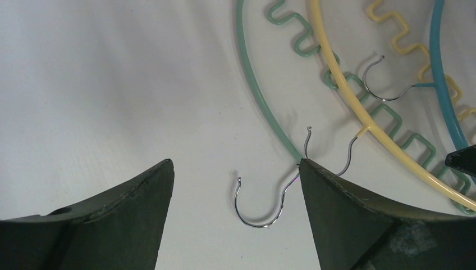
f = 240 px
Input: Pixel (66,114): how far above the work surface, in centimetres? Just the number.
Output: 0.0
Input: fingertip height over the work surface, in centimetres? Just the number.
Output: 9.8
